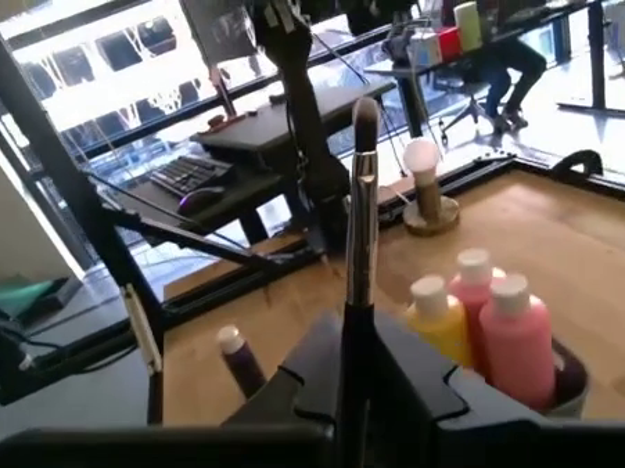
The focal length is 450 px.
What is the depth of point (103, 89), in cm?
330.6
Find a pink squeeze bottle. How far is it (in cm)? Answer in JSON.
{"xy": [516, 320], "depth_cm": 33.2}
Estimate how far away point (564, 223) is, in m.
0.664
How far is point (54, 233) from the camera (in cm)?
349.8
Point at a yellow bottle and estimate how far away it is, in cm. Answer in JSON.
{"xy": [435, 312], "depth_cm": 36.1}
